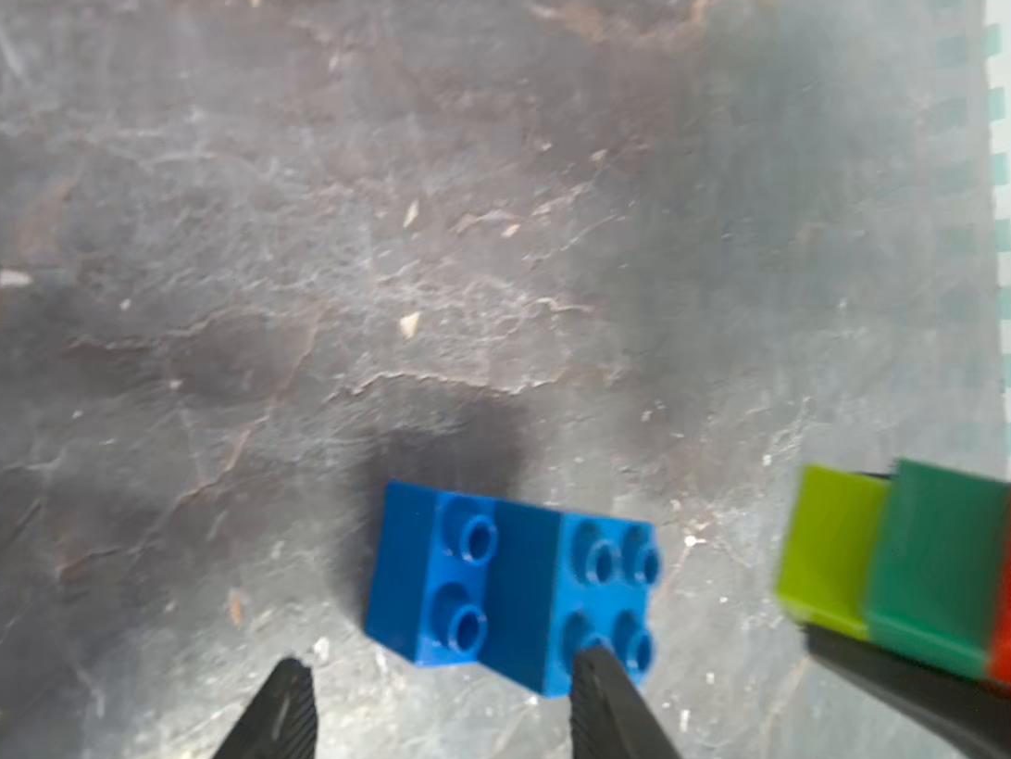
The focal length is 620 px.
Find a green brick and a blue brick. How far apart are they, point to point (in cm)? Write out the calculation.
Green brick: pixel (824, 570), depth ~ 13.8 cm
Blue brick: pixel (442, 535), depth ~ 12.4 cm
Difference in the image plane ~ 8.6 cm
Depth difference = 13.8 - 12.4 = 1.4 cm
Distance = sqrt(difference in the image plane**2 + depth difference**2) = sqrt(8.6**2 + 1.4**2) = 8.7 cm
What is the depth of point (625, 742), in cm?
7.4
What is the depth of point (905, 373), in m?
0.377
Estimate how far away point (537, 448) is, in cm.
17.1
